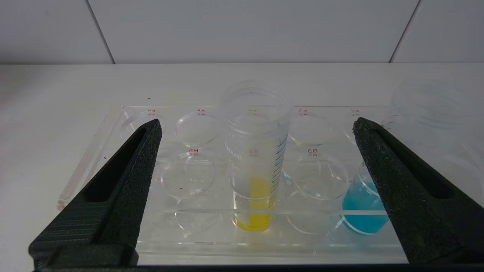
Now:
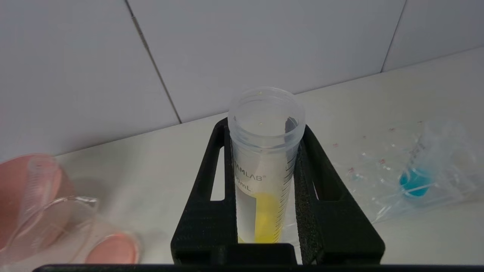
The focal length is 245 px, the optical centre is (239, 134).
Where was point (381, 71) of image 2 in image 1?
[389, 61]
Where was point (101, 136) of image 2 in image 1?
[11, 53]
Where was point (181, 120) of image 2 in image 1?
[115, 61]
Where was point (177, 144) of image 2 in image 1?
[92, 83]
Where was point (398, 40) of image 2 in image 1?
[419, 17]
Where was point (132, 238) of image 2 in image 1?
out of view
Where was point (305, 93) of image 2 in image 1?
[277, 64]
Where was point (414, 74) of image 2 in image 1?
[431, 73]
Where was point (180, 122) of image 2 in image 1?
[113, 63]
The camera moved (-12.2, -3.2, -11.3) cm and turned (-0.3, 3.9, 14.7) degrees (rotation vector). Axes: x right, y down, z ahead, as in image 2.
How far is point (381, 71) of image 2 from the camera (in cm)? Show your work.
In image 1: (389, 61)
Lens distortion: small
With the camera's turn undone = (389, 61) rotated by (0.3, -3.9, -14.7) degrees = (345, 30)
Disparity in y = 30 - 71 = -41 px
Pixels from centre = 30 - 134 = -104 px
Depth = (focal length * move down - pixels from centre * move ahead) / disparity = (245 * (-3.2) - (-104) * (-11.3)) / (-41) = (-784 - 1175.2) / (-41) = -1959.2 / (-41) = 47.8 cm
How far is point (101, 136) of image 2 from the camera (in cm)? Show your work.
In image 1: (11, 53)
Lens distortion: small
With the camera's turn undone = (11, 53) rotated by (0.3, -3.9, -14.7) degrees = (-37, 113)
Disparity in x = -37 - 101 = -138 px
Pixels from centre = -37 - 239 = -276 px
Depth = (focal length * move right - pixels from centre * move ahead) / disparity = (245 * (-12.2) - (-276) * (-11.3)) / (-138) = (-2989 - 3118.8) / (-138) = -6107.8 / (-138) = 44.3 cm
